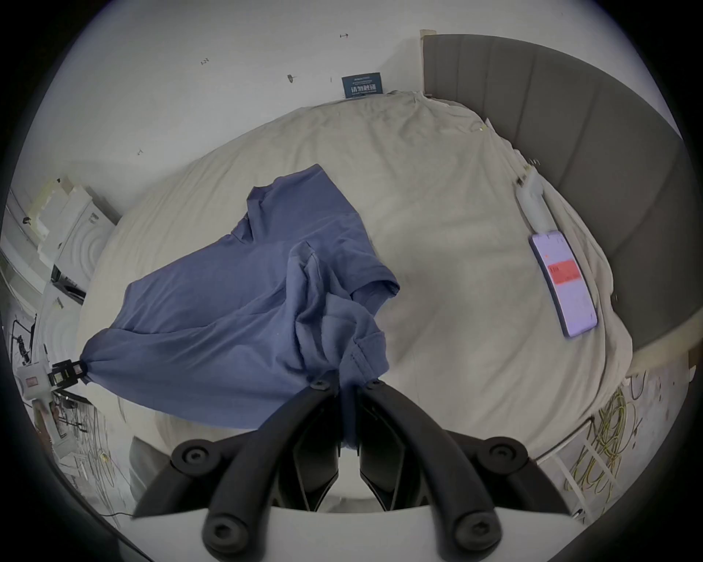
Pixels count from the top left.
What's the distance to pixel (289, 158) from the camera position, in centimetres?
44.6 centimetres.
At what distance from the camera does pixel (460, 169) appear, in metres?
About 0.315 metres.
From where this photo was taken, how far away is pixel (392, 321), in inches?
Somewhere near 9.1 inches.
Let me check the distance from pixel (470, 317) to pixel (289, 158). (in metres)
I'd say 0.508 metres.
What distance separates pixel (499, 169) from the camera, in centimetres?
The depth is 29.8 centimetres.
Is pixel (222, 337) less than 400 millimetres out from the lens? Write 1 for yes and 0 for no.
1
